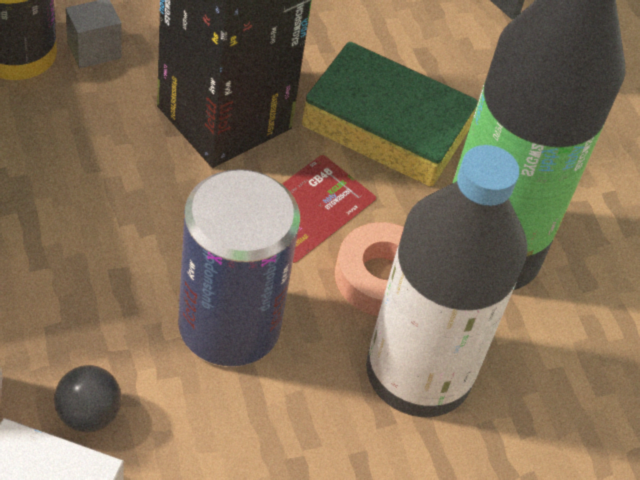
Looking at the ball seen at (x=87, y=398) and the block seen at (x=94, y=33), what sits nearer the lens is the ball.
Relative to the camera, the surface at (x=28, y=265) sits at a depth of 84.0 cm.
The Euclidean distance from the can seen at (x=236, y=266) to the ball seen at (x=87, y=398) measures 11.9 cm.
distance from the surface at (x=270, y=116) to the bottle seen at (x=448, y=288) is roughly 26.0 cm
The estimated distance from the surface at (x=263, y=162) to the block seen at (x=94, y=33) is 15.4 cm.
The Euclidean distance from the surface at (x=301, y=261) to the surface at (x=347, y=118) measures 11.4 cm.
